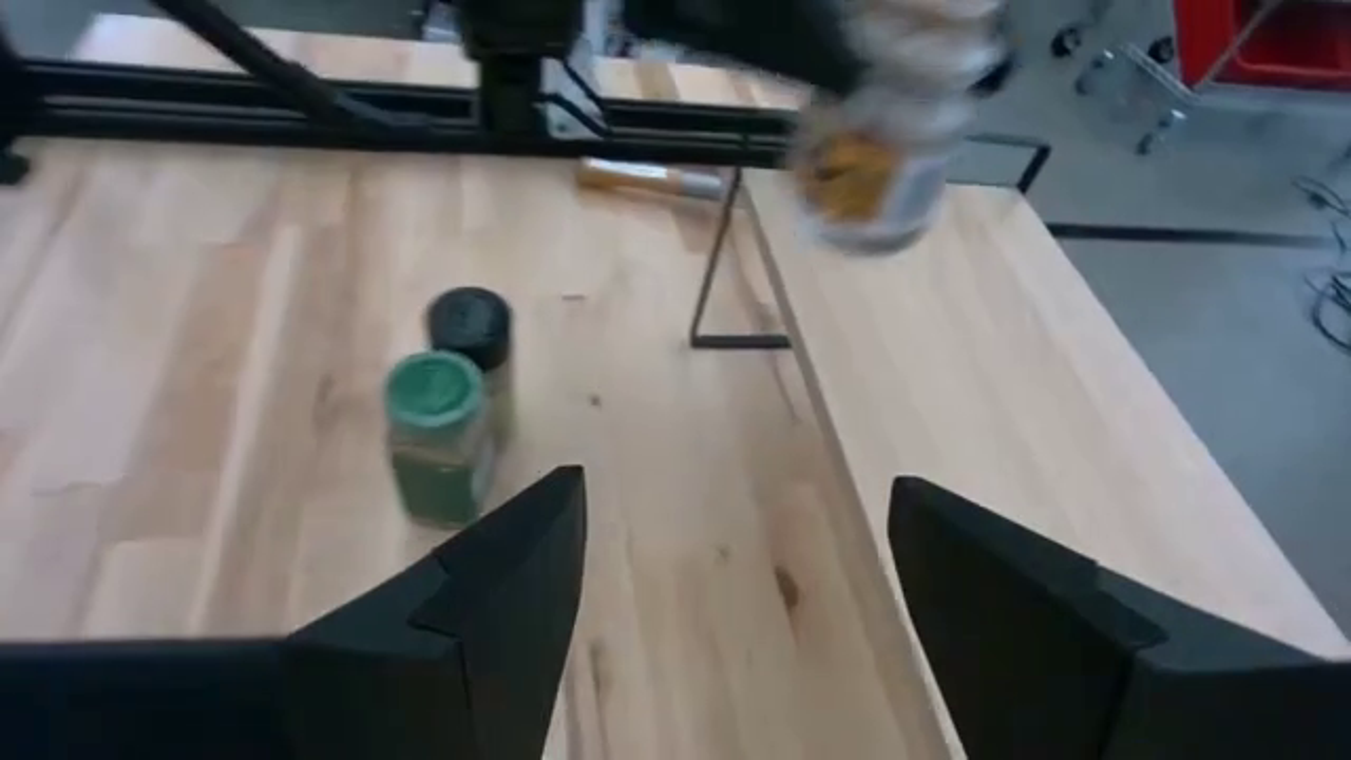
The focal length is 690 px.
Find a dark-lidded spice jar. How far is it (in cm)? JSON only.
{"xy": [471, 313], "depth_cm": 35.1}
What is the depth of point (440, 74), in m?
0.656
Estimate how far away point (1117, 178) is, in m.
2.422
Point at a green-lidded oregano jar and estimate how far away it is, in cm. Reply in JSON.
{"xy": [444, 452], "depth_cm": 32.1}
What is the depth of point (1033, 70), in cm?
284.2
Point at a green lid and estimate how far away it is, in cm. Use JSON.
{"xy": [433, 383], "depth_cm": 32.0}
